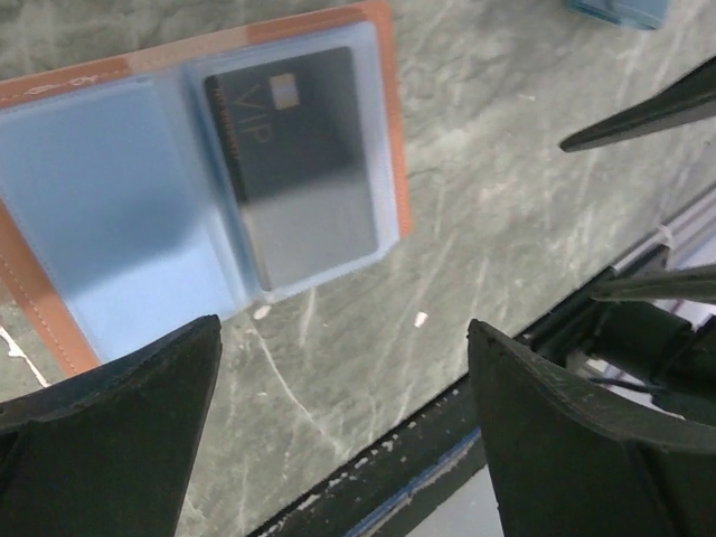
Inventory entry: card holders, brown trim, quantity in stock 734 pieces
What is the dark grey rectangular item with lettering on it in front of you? It is a card marked "VIP", like a bank or membership card.
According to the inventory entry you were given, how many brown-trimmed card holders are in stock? The entry lists 734 pieces in stock.
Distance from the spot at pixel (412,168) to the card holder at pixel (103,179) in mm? 140mm.
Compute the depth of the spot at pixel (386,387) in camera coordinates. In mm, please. 296mm.
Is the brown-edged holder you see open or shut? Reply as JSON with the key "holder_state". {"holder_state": "open"}
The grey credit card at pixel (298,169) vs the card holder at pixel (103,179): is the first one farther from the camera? Yes.
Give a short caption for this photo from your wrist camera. Card in an open holder
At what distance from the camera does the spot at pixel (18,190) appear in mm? 141mm.
